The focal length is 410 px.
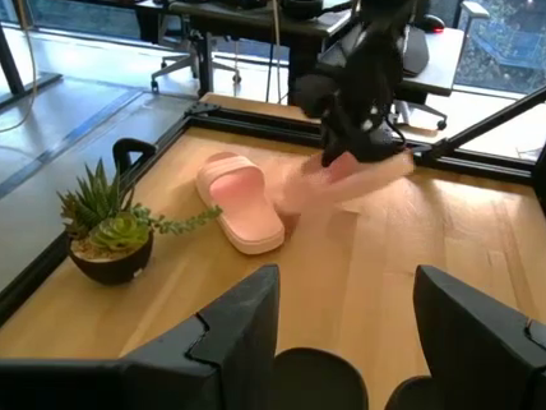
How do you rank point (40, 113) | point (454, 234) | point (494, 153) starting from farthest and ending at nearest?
point (40, 113), point (494, 153), point (454, 234)

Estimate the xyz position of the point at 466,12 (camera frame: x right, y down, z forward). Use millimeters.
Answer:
(1139, -1135, 2360)

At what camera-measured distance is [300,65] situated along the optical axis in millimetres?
1094

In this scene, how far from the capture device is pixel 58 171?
7.220ft

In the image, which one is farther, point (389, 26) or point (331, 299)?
point (331, 299)

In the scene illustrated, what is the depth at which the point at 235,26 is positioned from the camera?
3.620 feet

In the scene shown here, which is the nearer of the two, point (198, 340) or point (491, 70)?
point (198, 340)

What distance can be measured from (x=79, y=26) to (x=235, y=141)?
3.588 meters

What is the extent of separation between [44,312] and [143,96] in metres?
2.687

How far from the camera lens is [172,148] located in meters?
0.821

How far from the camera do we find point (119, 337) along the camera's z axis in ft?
1.577

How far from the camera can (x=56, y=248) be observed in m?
0.573

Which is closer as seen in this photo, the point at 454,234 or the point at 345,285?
the point at 345,285

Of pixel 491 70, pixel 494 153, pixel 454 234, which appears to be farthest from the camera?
pixel 491 70

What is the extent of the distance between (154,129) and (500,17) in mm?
2586

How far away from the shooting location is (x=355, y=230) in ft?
2.137

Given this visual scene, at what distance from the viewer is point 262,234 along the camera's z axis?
23.33 inches

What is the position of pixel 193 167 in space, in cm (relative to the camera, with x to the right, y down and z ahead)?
(-14.4, -6.7, 77.0)

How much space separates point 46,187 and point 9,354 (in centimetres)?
183.9

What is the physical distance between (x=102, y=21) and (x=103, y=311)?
12.464 ft

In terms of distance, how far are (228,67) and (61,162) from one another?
56.70 inches

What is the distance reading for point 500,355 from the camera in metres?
0.063

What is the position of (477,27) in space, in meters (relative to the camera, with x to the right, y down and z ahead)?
(1.546, -1.340, 3.016)
